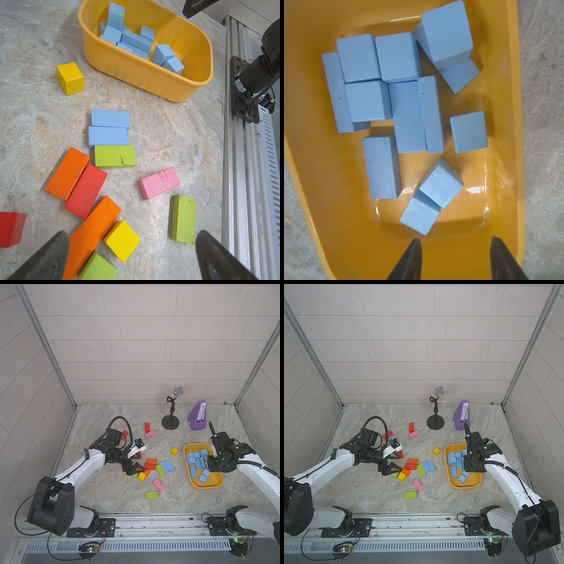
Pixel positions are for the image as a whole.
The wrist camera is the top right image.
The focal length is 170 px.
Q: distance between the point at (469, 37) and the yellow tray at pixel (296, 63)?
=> 12.9 cm
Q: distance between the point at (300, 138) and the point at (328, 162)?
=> 2.9 cm
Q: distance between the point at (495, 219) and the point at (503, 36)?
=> 16.1 cm
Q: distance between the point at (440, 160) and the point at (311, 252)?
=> 20.4 cm
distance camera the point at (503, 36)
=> 10.5 cm
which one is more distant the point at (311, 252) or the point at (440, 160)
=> the point at (311, 252)
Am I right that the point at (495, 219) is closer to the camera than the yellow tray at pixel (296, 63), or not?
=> no
